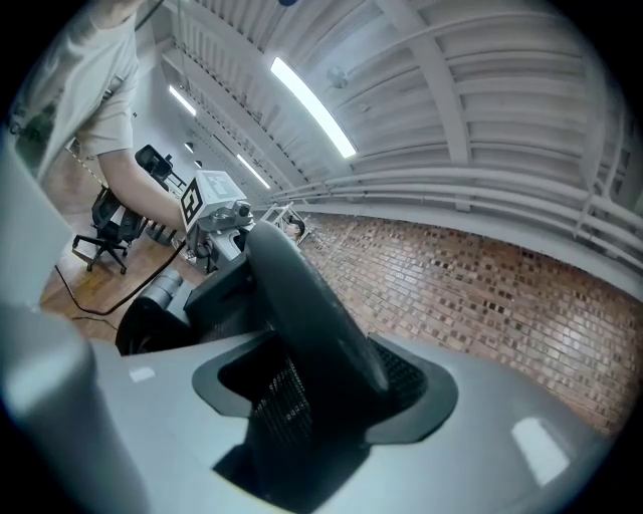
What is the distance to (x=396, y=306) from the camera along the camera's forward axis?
3.821 feet

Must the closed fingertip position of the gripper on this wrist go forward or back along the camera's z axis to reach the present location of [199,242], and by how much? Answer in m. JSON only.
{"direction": "forward", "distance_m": 0.068}

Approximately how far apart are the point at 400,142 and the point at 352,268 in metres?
1.574

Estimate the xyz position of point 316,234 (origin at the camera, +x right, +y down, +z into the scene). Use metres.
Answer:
(-0.110, -0.423, 2.580)

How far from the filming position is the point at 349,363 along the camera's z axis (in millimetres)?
73

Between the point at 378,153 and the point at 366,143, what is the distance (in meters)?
0.206

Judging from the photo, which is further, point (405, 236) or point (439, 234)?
point (405, 236)

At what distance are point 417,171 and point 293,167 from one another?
289.7cm

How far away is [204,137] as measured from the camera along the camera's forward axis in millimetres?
3618

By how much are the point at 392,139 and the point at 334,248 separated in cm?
156.7

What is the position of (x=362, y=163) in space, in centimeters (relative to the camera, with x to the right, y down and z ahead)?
(58.1, -143.5, 200.6)

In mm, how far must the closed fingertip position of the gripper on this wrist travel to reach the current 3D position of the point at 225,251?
143

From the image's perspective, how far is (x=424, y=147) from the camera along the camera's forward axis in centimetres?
121.5

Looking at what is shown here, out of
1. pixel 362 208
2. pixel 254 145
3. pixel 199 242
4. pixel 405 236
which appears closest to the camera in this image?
pixel 199 242

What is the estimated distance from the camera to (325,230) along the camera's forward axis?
8.223ft

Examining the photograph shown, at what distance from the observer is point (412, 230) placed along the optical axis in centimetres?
148.4

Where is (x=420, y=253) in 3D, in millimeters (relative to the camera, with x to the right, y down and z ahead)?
(920, -52, 1292)

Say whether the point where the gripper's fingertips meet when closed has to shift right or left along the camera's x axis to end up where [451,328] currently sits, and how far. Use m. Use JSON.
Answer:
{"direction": "right", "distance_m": 0.904}

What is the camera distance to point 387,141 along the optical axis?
1.448m

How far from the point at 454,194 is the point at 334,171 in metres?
1.674

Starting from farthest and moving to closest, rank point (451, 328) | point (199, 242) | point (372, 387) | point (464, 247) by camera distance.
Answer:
1. point (464, 247)
2. point (451, 328)
3. point (199, 242)
4. point (372, 387)

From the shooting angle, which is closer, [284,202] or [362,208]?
[362,208]

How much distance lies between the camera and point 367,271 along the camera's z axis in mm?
1549

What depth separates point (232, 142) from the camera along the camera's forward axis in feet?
11.877

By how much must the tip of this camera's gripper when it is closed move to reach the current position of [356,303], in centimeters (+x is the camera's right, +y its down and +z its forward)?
(32.3, 38.0, 130.2)

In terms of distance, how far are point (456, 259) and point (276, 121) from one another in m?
3.406

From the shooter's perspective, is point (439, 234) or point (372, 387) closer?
point (372, 387)
